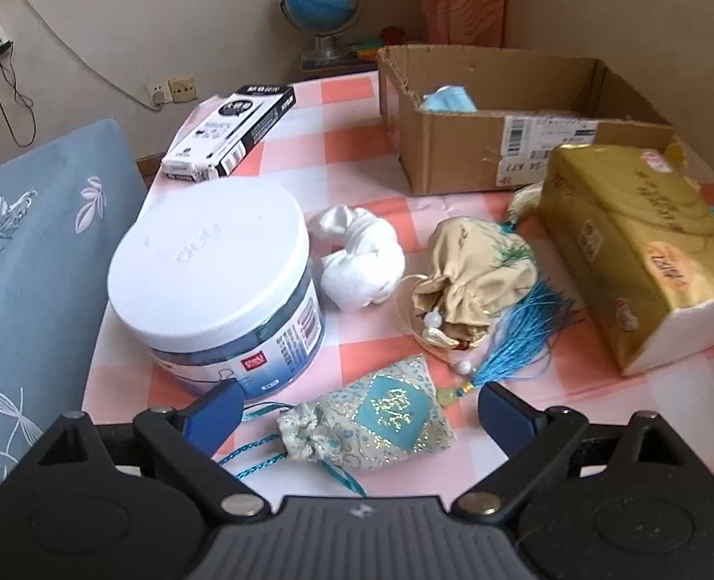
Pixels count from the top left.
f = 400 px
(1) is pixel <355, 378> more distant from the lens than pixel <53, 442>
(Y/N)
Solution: Y.
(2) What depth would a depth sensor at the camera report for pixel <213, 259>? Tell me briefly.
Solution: 16.3 cm from the camera.
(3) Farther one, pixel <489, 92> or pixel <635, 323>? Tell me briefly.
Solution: Pixel <489, 92>, I'd say.
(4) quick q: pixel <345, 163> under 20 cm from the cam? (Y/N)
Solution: N.
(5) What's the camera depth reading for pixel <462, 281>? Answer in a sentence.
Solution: I'd say 19.6 cm.
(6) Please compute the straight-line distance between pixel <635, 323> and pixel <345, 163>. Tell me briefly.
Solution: Approximately 24.4 cm.
